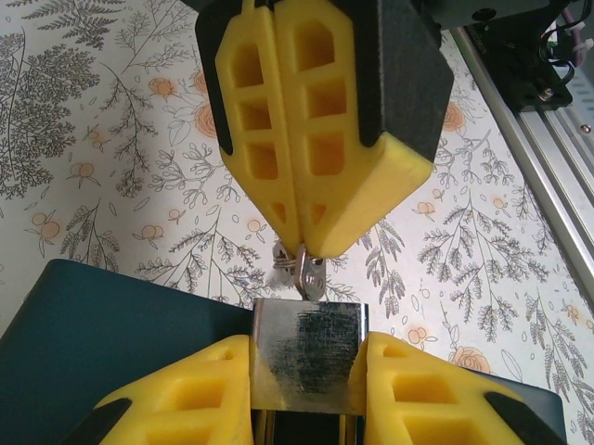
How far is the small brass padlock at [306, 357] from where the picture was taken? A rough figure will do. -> 84 millimetres
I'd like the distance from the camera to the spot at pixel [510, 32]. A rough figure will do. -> 364 millimetres
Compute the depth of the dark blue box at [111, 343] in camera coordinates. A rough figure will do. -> 96 millimetres
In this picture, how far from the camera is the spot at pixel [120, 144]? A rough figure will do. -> 264 millimetres
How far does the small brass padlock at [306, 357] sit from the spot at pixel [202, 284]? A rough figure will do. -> 160 millimetres
